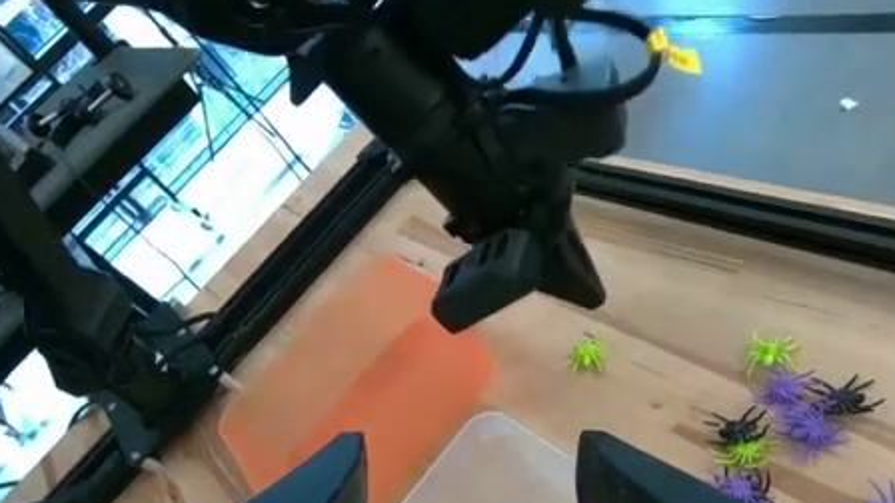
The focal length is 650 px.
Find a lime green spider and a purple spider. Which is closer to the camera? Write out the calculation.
Lime green spider: pixel (588, 360), depth ~ 42.5 cm
Purple spider: pixel (814, 430), depth ~ 32.6 cm
Comparison: 32.6 < 42.5
Closer: purple spider
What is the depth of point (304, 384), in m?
0.519
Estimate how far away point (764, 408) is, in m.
0.346
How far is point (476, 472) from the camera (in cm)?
37.5
